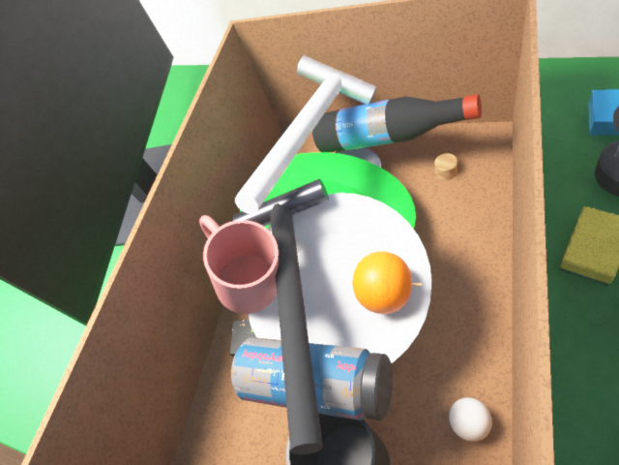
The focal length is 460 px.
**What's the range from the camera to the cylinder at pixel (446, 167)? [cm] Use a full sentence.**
From the lens, the cylinder at pixel (446, 167) is about 66.2 centimeters away.

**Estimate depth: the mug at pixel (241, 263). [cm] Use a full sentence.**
Seen from the camera, the mug at pixel (241, 263) lies at a depth of 52.3 centimeters.

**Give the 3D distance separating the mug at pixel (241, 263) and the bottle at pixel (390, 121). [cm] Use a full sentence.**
The mug at pixel (241, 263) and the bottle at pixel (390, 121) sit about 27.8 centimeters from each other.

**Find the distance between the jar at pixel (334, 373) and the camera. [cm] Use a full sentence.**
The jar at pixel (334, 373) has a depth from the camera of 40.0 centimeters.

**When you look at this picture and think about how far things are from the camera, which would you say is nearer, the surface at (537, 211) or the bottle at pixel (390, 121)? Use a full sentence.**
Looking at the surface at (537, 211) and the bottle at pixel (390, 121), the camera sits closer to the surface at (537, 211).

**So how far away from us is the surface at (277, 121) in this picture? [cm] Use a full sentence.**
The surface at (277, 121) lies at roughly 81.8 centimeters from the camera.

